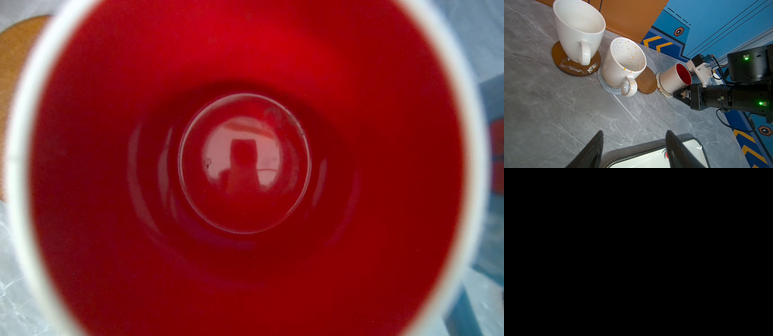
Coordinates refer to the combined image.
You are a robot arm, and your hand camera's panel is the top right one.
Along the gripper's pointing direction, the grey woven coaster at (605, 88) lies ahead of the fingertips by 155 mm.
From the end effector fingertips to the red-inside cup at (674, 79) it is 266 mm.
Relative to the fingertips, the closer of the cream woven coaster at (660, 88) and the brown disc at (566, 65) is the brown disc.
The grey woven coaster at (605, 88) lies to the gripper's left.
